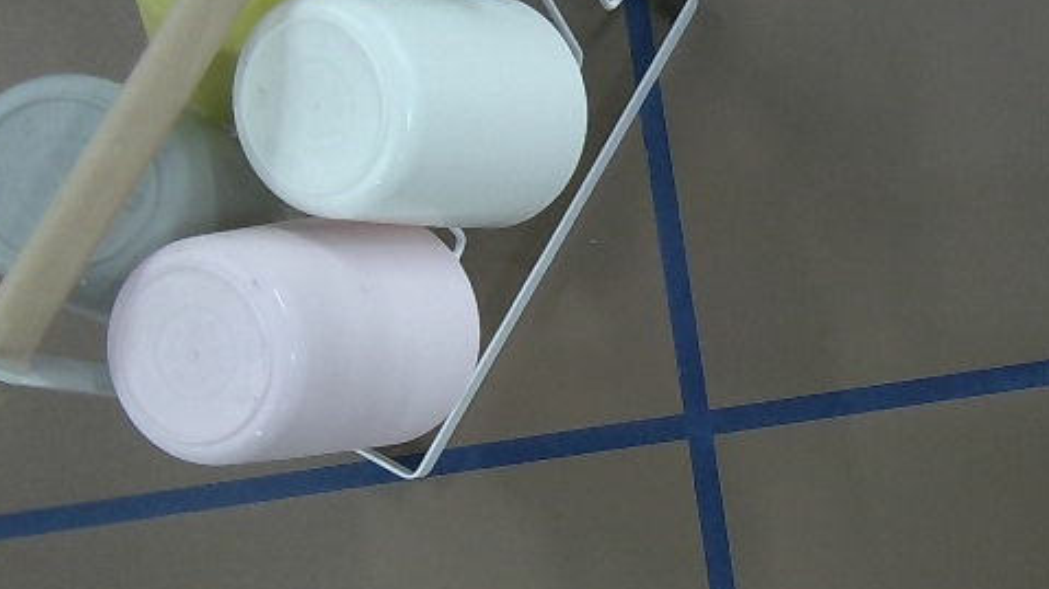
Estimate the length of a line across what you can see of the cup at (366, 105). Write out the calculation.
Actual span ≈ 10.2 cm
Edge pixels: (234, 101), (585, 113)
Apparent span = √((585 - 234)² + (113 - 101)²) = 351 px
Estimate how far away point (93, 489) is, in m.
0.410
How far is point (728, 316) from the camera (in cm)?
40.5
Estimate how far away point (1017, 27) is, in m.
0.411
